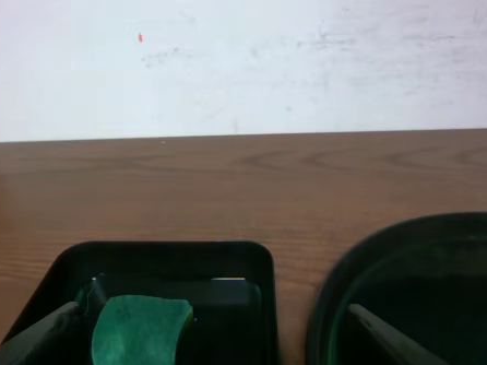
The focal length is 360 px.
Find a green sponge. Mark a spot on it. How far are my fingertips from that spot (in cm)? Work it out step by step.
Where the fingertips would meet: at (209, 322), depth ≈ 9.5 cm
Green sponge: at (141, 321), depth ≈ 25.8 cm
Ahead = object depth - fingertip depth = 25.8 - 9.5 = 16.3 cm
Right of the fingertips ≈ -5.1 cm
Down from the fingertips ≈ 5.7 cm
Total distance = √(ahead² + right² + down²) = √(16.3² + (-5.1)² + 5.7²) = 18.0 cm
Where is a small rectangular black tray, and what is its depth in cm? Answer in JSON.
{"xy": [214, 273], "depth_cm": 32.7}
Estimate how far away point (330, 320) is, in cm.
27.2
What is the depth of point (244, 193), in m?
0.455
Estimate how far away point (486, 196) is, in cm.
40.6
